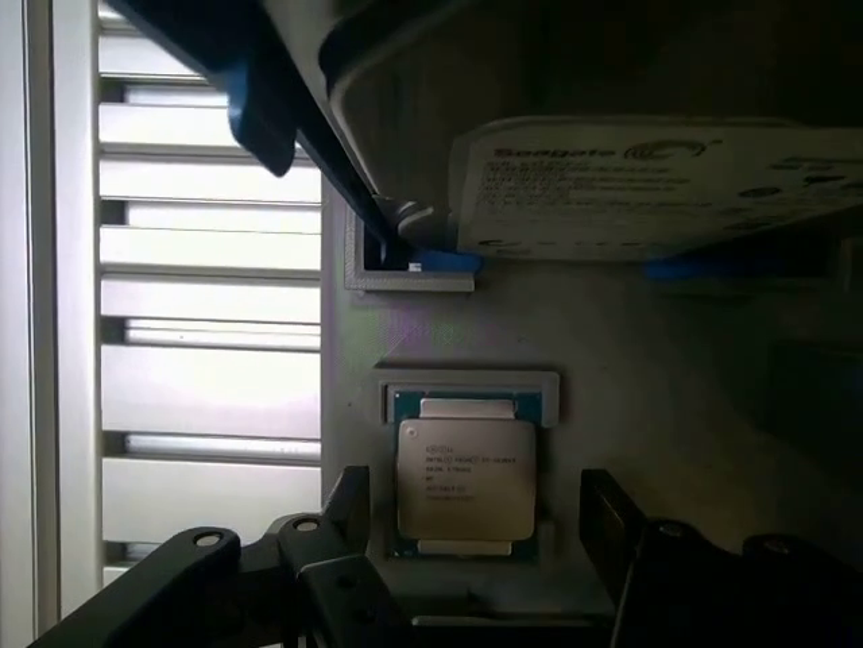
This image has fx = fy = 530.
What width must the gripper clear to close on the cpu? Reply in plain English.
I'd estimate 42mm.
